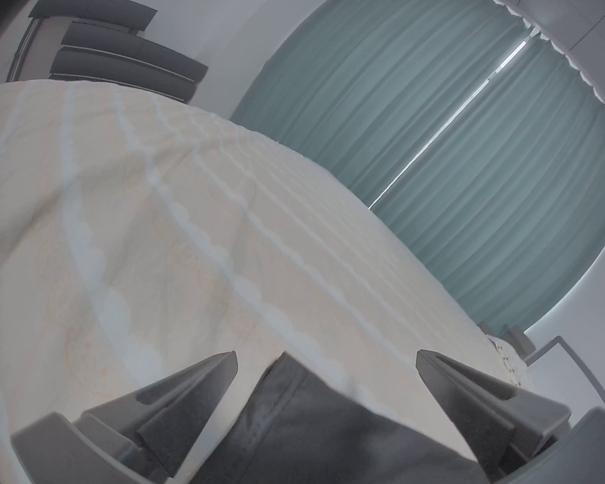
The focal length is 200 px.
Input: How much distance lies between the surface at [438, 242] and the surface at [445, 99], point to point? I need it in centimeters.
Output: 103.6 cm
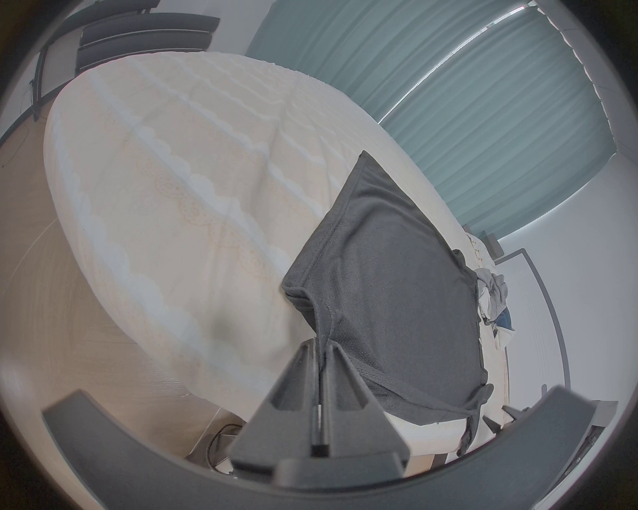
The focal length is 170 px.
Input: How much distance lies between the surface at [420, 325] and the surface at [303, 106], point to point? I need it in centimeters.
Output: 45.2 cm
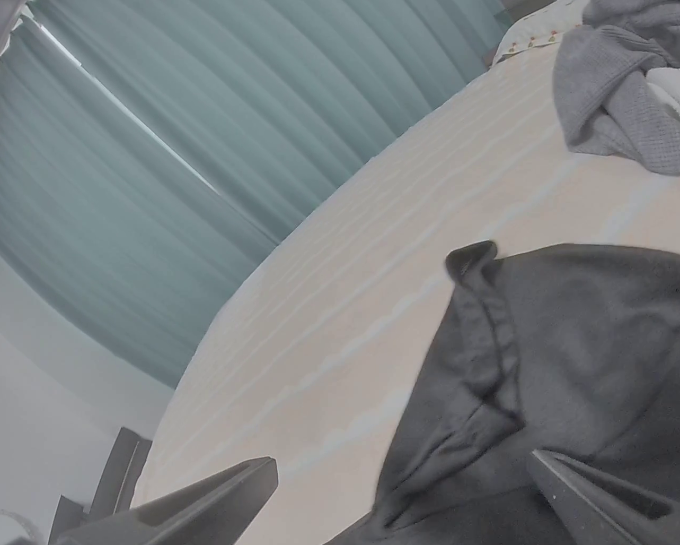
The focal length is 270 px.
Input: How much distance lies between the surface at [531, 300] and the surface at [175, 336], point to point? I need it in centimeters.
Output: 214.6 cm
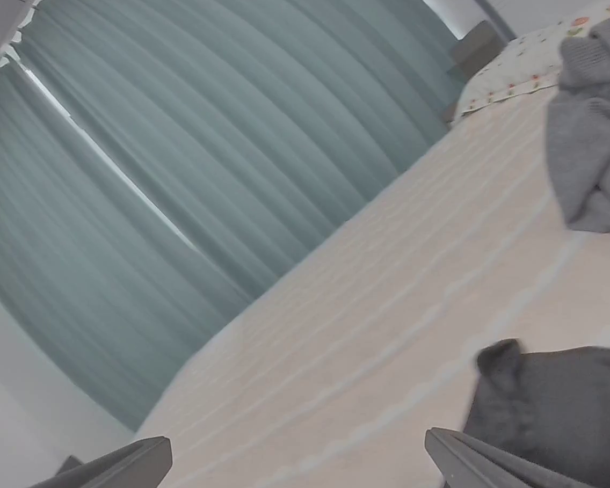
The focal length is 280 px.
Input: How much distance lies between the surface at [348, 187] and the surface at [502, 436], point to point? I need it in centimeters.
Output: 125.4 cm
